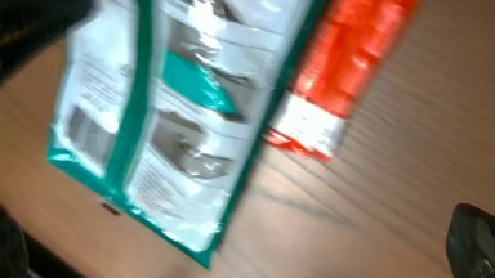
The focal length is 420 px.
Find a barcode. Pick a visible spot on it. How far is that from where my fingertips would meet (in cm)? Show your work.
Where the fingertips would meet: pixel (226, 248), depth ≈ 9.5 cm
Barcode: pixel (92, 139), depth ≈ 27.2 cm
Ahead = object depth − fingertip depth = 27.2 − 9.5 = 17.7 cm
Right of the fingertips ≈ -8.8 cm
Down from the fingertips ≈ -0.6 cm
Total distance = √(ahead² + right² + down²) = √(17.7² + (-8.8)² + (-0.6)²) = 19.8 cm
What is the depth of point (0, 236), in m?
0.087
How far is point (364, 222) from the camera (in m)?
0.219
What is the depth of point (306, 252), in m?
0.243
